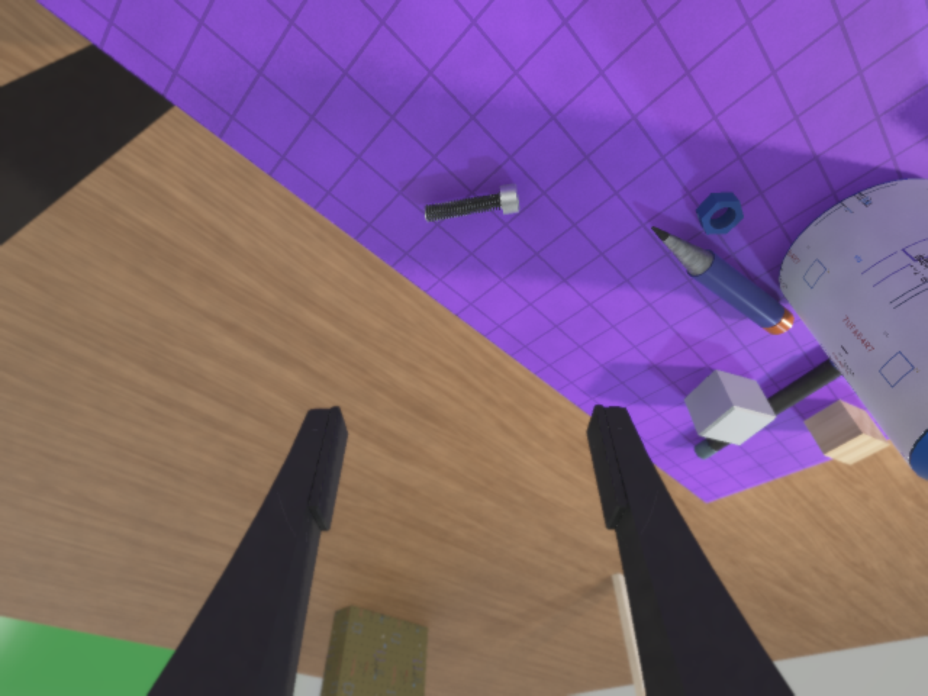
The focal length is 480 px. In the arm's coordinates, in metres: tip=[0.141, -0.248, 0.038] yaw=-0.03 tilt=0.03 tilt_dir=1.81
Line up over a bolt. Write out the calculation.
Bolt: pixel (474, 205)
Where the gripper would land: (468, 187)
Offset right in the image ≈ 0.003 m
Offset up in the image ≈ -0.004 m
Image right, in the arm's axes = (cos(yaw), sin(yaw)) = (cos(-0.03), sin(-0.03)) = (1.000, -0.030)
Image up, in the arm's axes = (-sin(yaw), cos(yaw)) = (0.030, 1.000)
Move = offset right × image right + offset up × image up = 0.003 × (1.000, -0.030) + (-0.004) × (0.030, 1.000) = (0.003, -0.004) m
New position = tip + move = (0.141, -0.248) + (0.003, -0.004) = (0.144, -0.252) m
Distance to move = √(0.003² + (-0.004)²) = 0.005 m
Lined up before moving (within 0.02 m)? 0.005 < 0.02, so yes
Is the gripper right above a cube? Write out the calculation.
Cube: pixel (728, 408)
Where the gripper would land: (468, 187)
Offset right in the image ≈ 0.149 m
Offset up in the image ≈ -0.121 m
Image right, in the arm's axes = (cos(yaw), sin(yaw)) = (cos(-0.03), sin(-0.03)) = (1.000, -0.030)
Image up, in the arm's axes = (-sin(yaw), cos(yaw)) = (0.030, 1.000)
Move = offset right × image right + offset up × image up = 0.149 × (1.000, -0.030) + (-0.121) × (0.030, 1.000) = (0.145, -0.125) m
New position = tip + move = (0.141, -0.248) + (0.145, -0.125) = (0.286, -0.373) m
Distance to move = √(0.145² + (-0.125)²) = 0.191 m
Lined up (within 0.02 m)? 0.191 ≥ 0.02, so no
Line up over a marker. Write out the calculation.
Marker: pixel (728, 284)
Where the gripper would land: (468, 187)
Offset right in the image ≈ 0.124 m
Offset up in the image ≈ -0.042 m
Image right, in the arm's axes = (cos(yaw), sin(yaw)) = (cos(-0.03), sin(-0.03)) = (1.000, -0.030)
Image up, in the arm's axes = (-sin(yaw), cos(yaw)) = (0.030, 1.000)
Move = offset right × image right + offset up × image up = 0.124 × (1.000, -0.030) + (-0.042) × (0.030, 1.000) = (0.123, -0.046) m
New position = tip + move = (0.141, -0.248) + (0.123, -0.046) = (0.264, -0.294) m
Distance to move = √(0.123² + (-0.046)²) = 0.131 m
Lined up before moving (within 0.02 m)? 0.131 ≥ 0.02, so no
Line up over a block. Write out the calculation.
Block: pixel (846, 432)
Where the gripper would land: (468, 187)
Offset right in the image ≈ 0.238 m
Offset up in the image ≈ -0.154 m
Image right, in the arm's axes = (cos(yaw), sin(yaw)) = (cos(-0.03), sin(-0.03)) = (1.000, -0.030)
Image up, in the arm's axes = (-sin(yaw), cos(yaw)) = (0.030, 1.000)
Move = offset right × image right + offset up × image up = 0.238 × (1.000, -0.030) + (-0.154) × (0.030, 1.000) = (0.233, -0.161) m
New position = tip + move = (0.141, -0.248) + (0.233, -0.161) = (0.374, -0.409) m
Distance to move = √(0.233² + (-0.161)²) = 0.283 m
Lined up before moving (within 0.02 m)? 0.283 ≥ 0.02, so no
